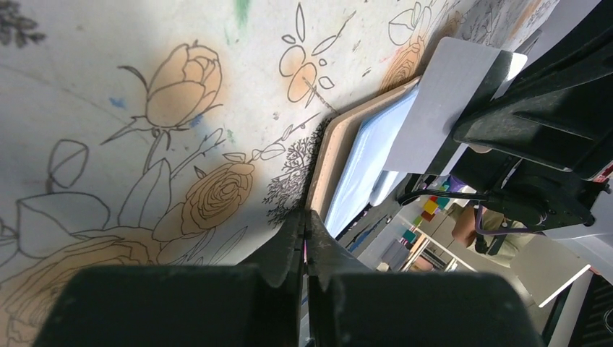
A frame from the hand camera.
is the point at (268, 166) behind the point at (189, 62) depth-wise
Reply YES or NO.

YES

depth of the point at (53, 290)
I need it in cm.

approximately 6.8 centimetres

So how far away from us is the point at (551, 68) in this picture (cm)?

approximately 17.2 centimetres

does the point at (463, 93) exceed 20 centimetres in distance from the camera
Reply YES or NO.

NO

